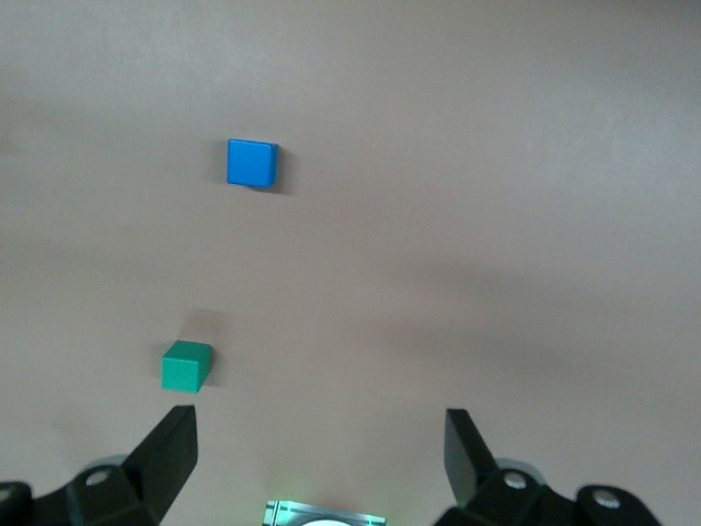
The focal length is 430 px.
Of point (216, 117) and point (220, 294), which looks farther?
point (220, 294)

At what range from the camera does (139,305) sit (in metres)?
0.577

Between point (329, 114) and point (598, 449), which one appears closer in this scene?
point (329, 114)

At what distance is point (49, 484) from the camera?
0.661 meters

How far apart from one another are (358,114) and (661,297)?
0.485m

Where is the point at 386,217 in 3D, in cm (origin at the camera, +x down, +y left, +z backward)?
(-6.1, -4.2, -54.7)

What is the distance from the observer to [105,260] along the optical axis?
55.9 cm

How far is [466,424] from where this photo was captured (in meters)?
0.132

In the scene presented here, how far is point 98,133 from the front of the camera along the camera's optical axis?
512mm

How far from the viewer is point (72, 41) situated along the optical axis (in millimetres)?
484

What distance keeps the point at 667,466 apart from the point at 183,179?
839mm

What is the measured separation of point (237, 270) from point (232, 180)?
0.133 metres

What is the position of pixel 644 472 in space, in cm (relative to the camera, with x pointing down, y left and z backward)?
(33.1, -46.4, -66.8)

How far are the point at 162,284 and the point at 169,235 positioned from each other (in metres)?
0.070

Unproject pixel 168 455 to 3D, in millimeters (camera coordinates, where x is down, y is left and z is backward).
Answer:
(57, 56, -127)

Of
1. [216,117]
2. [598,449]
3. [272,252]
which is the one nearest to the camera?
[216,117]

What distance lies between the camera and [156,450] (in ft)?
0.390

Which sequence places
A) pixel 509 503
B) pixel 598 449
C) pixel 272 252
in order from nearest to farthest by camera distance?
pixel 509 503, pixel 272 252, pixel 598 449

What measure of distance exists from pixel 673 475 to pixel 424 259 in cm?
54.8

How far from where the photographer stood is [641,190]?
54.1cm

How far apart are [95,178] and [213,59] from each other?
209mm

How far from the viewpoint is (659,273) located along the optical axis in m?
0.574

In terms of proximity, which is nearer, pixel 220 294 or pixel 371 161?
pixel 371 161
